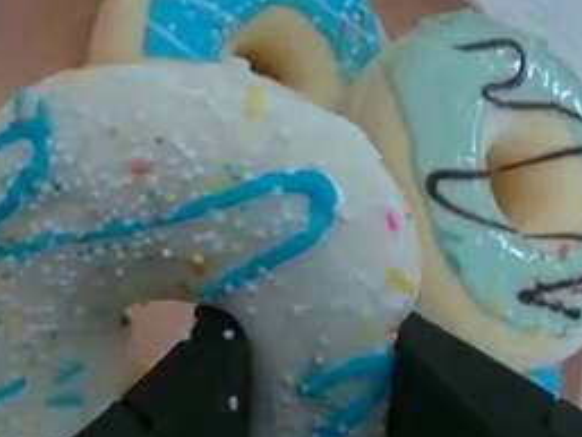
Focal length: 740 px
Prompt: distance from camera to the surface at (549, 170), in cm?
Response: ~17.2 centimetres

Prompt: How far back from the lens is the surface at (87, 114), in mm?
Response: ~88 millimetres

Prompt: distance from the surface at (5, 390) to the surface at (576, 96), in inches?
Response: ~5.8 inches

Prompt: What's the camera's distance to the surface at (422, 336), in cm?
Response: ~9.5 centimetres

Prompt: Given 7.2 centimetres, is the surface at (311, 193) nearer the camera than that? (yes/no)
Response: No

